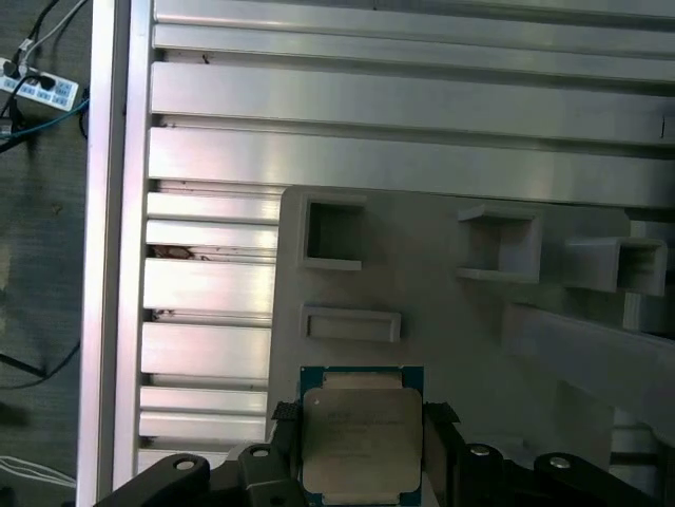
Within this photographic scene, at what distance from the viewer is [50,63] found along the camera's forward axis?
3.417 feet

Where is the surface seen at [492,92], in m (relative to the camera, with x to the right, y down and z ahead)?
(0.096, -0.103, 0.257)

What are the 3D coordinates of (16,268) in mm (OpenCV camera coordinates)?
(-826, 26, 1061)

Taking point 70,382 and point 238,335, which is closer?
point 238,335

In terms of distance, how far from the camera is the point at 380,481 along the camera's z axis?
0.14m

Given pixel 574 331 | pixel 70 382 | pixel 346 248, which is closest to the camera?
pixel 574 331

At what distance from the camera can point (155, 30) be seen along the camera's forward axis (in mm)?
250

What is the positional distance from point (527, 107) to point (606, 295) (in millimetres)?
127

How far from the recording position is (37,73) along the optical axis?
1.01 meters

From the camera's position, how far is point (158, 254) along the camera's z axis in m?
0.26

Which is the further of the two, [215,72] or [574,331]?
[215,72]

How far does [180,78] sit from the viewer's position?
9.89 inches

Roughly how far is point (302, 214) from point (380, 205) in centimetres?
5.9

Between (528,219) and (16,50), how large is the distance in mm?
1321

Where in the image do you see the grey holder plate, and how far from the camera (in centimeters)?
(463,337), 25.5 centimeters

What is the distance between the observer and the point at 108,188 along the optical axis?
0.823 feet

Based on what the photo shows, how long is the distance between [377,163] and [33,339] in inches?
46.45

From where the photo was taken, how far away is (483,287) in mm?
254

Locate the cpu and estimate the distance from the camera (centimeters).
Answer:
(362, 442), 14.2 centimeters
